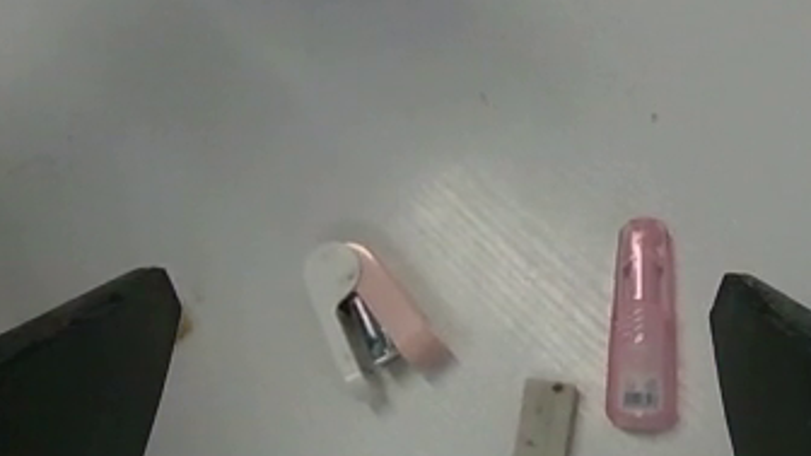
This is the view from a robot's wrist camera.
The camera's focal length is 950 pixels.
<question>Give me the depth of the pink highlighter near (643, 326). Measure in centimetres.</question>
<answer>38.0</answer>
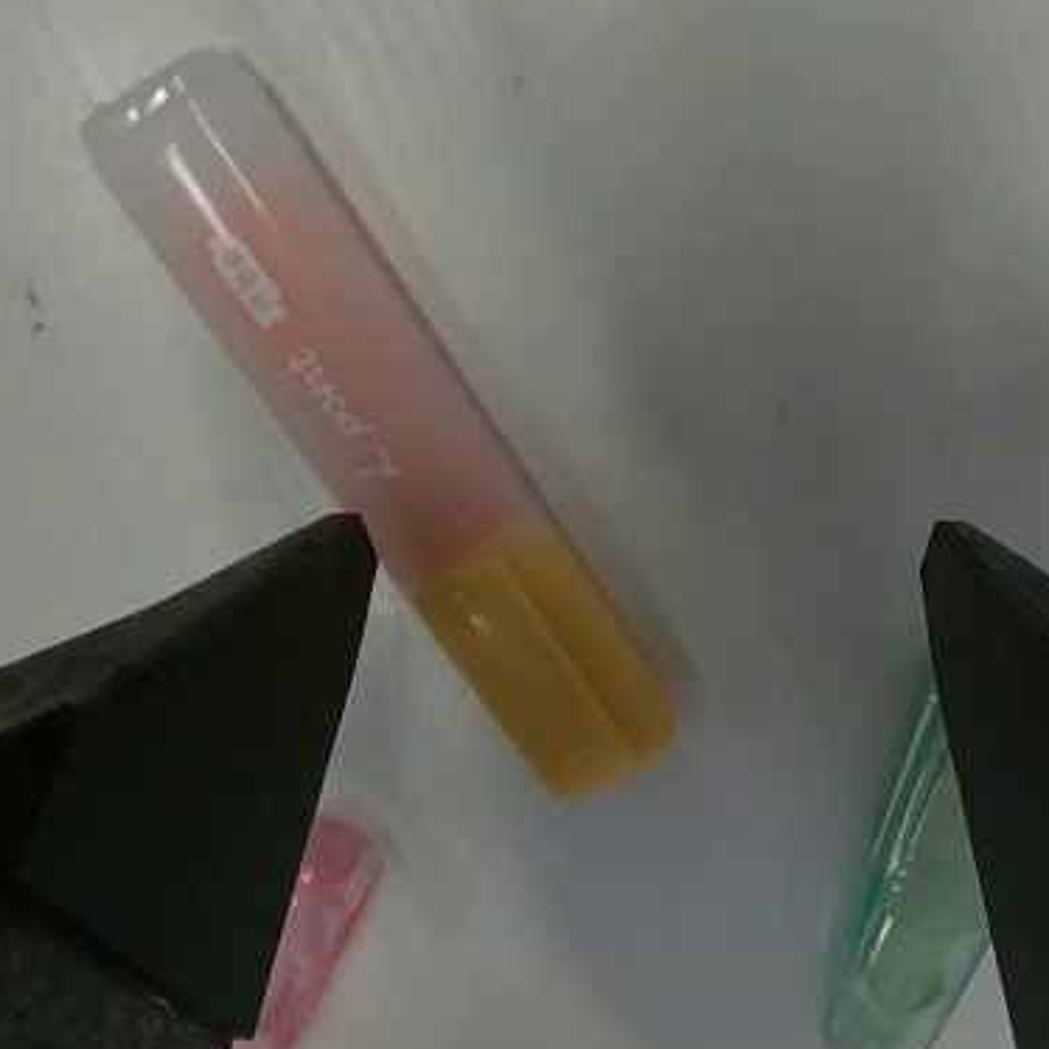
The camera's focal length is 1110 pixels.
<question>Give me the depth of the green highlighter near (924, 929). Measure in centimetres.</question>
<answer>17.7</answer>
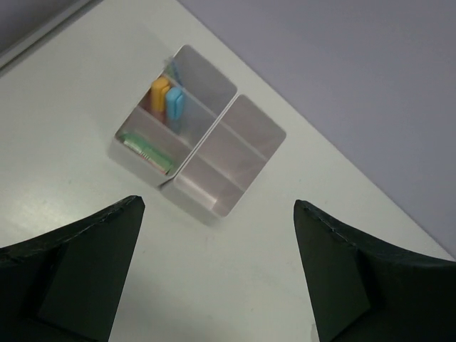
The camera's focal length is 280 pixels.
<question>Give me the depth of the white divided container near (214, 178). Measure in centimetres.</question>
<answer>40.8</answer>
